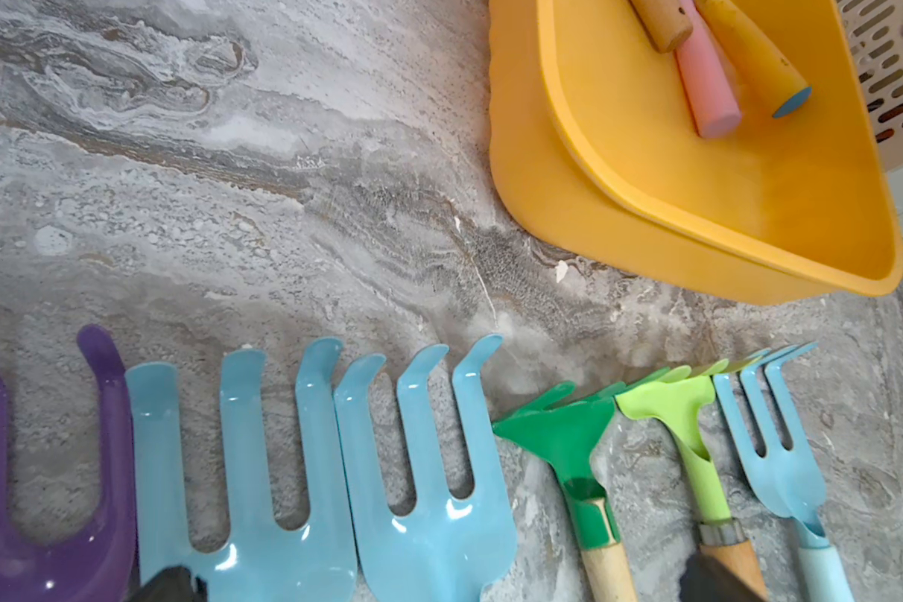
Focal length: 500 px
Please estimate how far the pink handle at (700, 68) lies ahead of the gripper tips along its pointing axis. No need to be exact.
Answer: 12 in
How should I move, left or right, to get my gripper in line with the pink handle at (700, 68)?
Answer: right
